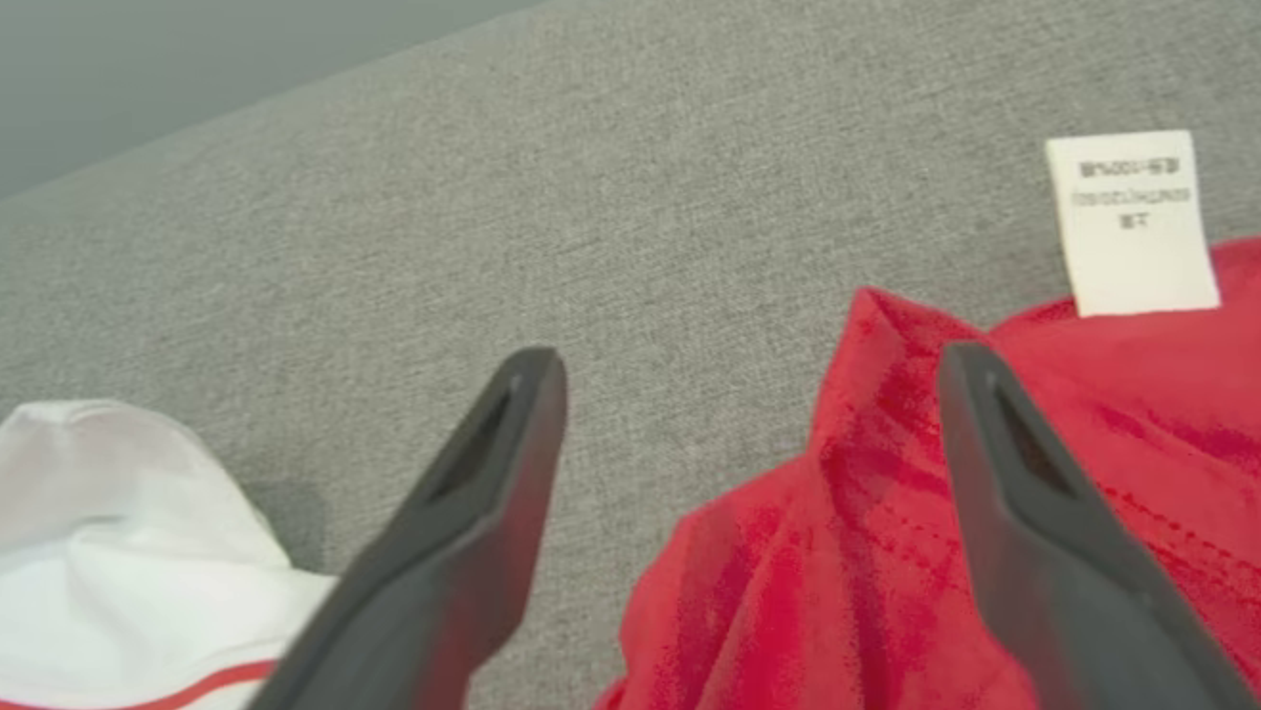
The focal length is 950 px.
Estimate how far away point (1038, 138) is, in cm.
20.7
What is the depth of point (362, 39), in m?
0.606
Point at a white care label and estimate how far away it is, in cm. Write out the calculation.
Location: (1126, 173)
Edge pixels: (1118, 135), (1147, 310)
Size in the image = √((1147 - 1118)² + (310 - 135)²) = 177 px
Actual size ≈ 3.1 cm
Depth = focal length · actual size / size in the image = 950 · 3.1 / 177 = 16.6 cm
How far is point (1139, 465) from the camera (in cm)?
13.4
